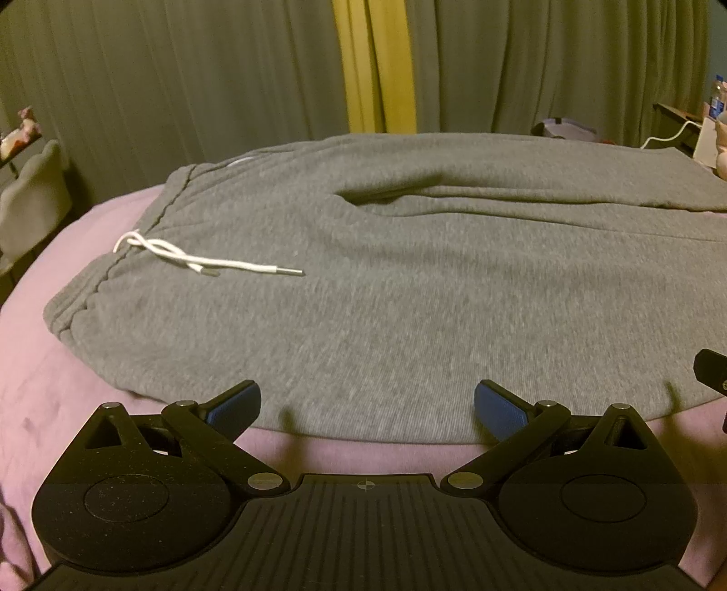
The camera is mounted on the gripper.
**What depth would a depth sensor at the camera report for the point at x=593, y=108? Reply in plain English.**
About 95.9 centimetres from the camera.

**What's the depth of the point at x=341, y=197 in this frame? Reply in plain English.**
Looks like 31.7 centimetres.

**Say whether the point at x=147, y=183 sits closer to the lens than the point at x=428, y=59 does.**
nope

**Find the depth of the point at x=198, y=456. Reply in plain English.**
The point at x=198, y=456 sits about 6.8 centimetres away.

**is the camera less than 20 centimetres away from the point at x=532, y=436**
yep

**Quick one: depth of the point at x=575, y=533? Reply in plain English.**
I'd estimate 4.0 centimetres.

